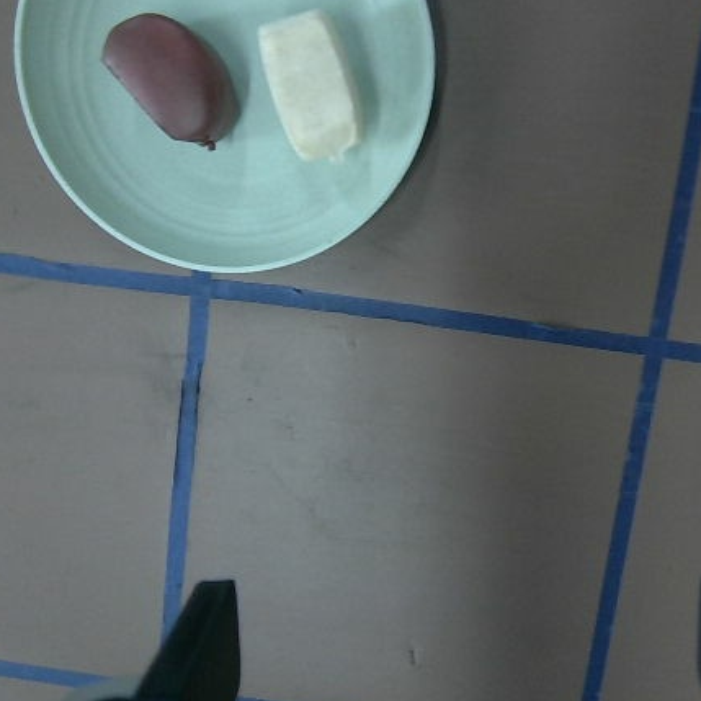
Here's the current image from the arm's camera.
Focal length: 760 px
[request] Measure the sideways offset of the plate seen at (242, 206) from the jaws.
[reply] left: 96 mm
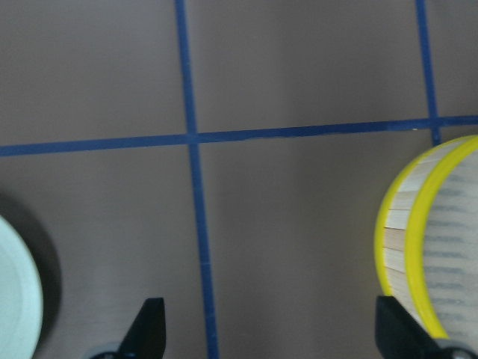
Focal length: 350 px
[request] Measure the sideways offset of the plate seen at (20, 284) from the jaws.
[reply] left: 206 mm
